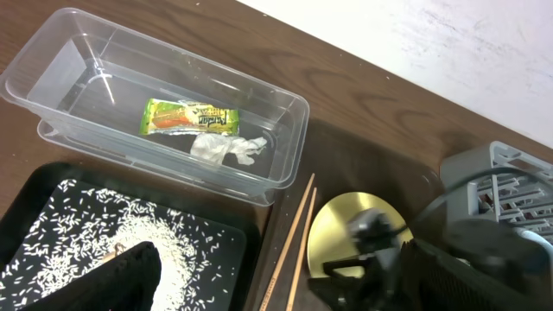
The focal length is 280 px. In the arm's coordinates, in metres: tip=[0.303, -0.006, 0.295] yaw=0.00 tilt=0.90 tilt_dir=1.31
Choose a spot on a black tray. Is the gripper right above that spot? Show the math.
Black tray: at (53, 173)
Where the gripper would land: (203, 268)
Error right in the picture ≈ -0.194 m
Error up in the picture ≈ 0.105 m
Picture right, in the arm's axes = (cos(yaw), sin(yaw)) = (cos(0.00), sin(0.00)) = (1.000, 0.000)
Picture up, in the arm's axes = (-sin(yaw), cos(yaw)) = (0.000, 1.000)
Move = error right × picture right + error up × picture up = -0.194 × (1.000, 0.000) + 0.105 × (0.000, 1.000) = (-0.194, 0.105) m
New position = tip + move = (0.303, -0.006) + (-0.194, 0.105) = (0.109, 0.099) m
Length of the move = √((-0.194)² + 0.105²) = 0.221 m
Lined up (within 0.02 m)? 0.221 ≥ 0.02, so no
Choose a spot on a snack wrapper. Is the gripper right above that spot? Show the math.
Snack wrapper: at (187, 117)
Where the gripper would land: (203, 268)
Error right in the picture ≈ -0.048 m
Error up in the picture ≈ 0.205 m
Picture right, in the arm's axes = (cos(yaw), sin(yaw)) = (cos(0.00), sin(0.00)) = (1.000, 0.000)
Picture up, in the arm's axes = (-sin(yaw), cos(yaw)) = (0.000, 1.000)
Move = error right × picture right + error up × picture up = -0.048 × (1.000, 0.000) + 0.205 × (0.000, 1.000) = (-0.048, 0.205) m
New position = tip + move = (0.303, -0.006) + (-0.048, 0.205) = (0.255, 0.199) m
Length of the move = √((-0.048)² + 0.205²) = 0.211 m
Lined up (within 0.02 m)? 0.211 ≥ 0.02, so no
